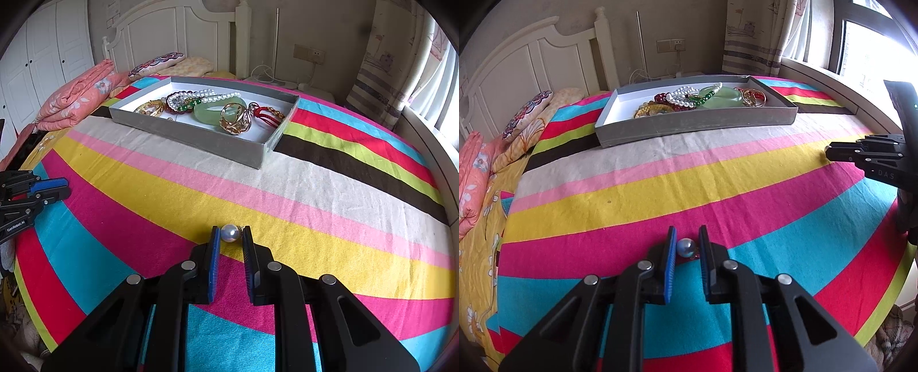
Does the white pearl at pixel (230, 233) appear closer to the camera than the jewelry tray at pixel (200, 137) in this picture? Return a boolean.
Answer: True
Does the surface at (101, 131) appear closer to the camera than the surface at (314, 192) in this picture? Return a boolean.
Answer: False
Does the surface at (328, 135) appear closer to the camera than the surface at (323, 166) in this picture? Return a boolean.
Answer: False
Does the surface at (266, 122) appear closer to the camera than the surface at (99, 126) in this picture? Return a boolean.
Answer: True
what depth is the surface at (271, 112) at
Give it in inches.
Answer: Maybe 9.9 inches.
